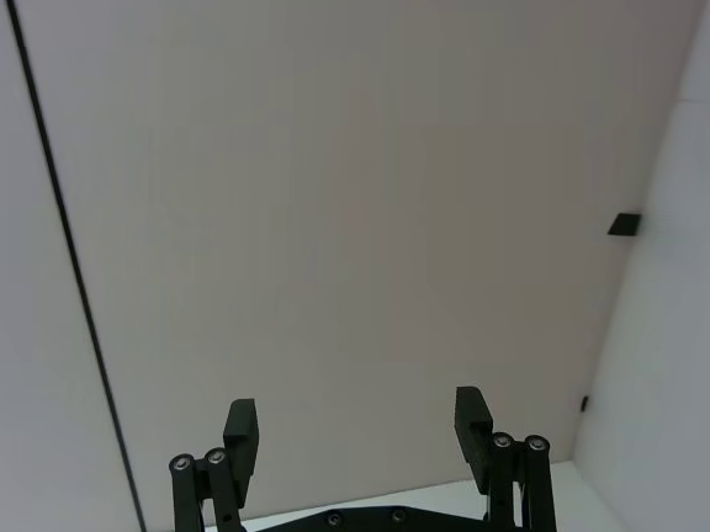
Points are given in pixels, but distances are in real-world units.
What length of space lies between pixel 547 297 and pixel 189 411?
0.941ft

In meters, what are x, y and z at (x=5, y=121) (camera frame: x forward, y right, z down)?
(0.252, -0.186, -0.077)

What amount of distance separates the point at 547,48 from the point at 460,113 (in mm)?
65

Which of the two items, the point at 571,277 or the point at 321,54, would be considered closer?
the point at 321,54

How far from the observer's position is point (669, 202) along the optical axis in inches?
13.72

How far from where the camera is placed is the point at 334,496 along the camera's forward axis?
43.0cm

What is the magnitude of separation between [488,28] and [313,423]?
30.5 centimetres

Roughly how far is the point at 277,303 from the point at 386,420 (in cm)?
14.6

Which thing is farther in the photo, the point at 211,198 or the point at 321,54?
the point at 211,198

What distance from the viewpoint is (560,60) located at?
0.990ft

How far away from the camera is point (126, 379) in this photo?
33.4cm

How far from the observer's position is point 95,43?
9.65 inches

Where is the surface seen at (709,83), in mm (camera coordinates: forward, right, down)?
(312, 226, -117)

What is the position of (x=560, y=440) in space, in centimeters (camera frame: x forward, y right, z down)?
(46.0, 19.4, 16.5)

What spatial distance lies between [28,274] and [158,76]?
5.70 inches

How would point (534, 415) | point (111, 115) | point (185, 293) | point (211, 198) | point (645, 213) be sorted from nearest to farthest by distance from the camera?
point (111, 115), point (211, 198), point (185, 293), point (645, 213), point (534, 415)

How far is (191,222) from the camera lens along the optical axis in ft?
0.97

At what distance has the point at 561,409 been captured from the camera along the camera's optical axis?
17.38 inches

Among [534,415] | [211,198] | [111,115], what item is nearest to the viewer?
[111,115]

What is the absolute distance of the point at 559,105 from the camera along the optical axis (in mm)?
314

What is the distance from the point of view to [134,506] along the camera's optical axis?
15.25 inches

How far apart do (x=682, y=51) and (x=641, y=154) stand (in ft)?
0.22
